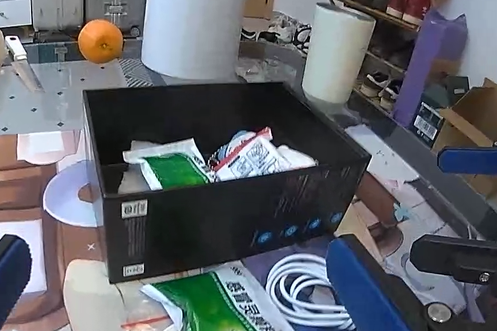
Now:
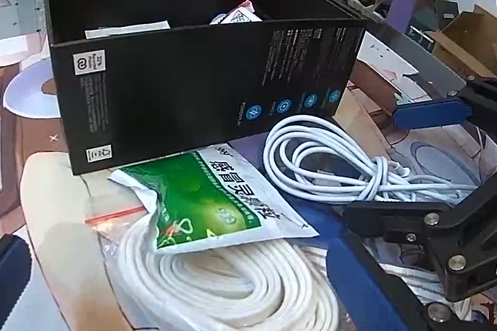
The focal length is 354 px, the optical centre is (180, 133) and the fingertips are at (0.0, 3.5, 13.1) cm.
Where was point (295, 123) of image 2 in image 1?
[295, 260]
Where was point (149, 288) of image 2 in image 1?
out of view
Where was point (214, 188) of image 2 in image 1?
[228, 309]
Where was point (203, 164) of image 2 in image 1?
[220, 285]
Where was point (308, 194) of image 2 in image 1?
[301, 320]
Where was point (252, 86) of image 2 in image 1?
[265, 218]
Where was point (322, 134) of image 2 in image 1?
[317, 269]
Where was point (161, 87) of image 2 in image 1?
[190, 224]
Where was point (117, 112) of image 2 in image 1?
[151, 241]
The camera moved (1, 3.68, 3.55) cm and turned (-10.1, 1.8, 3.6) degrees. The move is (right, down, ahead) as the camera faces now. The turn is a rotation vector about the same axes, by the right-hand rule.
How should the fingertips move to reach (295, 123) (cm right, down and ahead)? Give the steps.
Match in image 1: (295, 260)
Lens distortion: too large to triangulate
Depth ≈ 19.4 cm
Right of the camera ≈ 6.6 cm
Down from the camera ≈ -0.6 cm
From the fingertips = (right, down, depth) − fingertips = (6.6, -0.6, 19.4) − (0.0, 3.5, 13.1) = (6.6, -4.1, 6.3) cm
Would closing now pinch that exact spot? no
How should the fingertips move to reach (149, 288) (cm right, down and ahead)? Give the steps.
Match in image 1: out of view, so can't triangulate
Depth ≈ 11.3 cm
Right of the camera ≈ -1.1 cm
Down from the camera ≈ 5.3 cm
From the fingertips = (right, down, depth) − fingertips = (-1.1, 5.3, 11.3) − (0.0, 3.5, 13.1) = (-1.1, 1.8, -1.8) cm
Would closing now pinch that exact spot? maybe
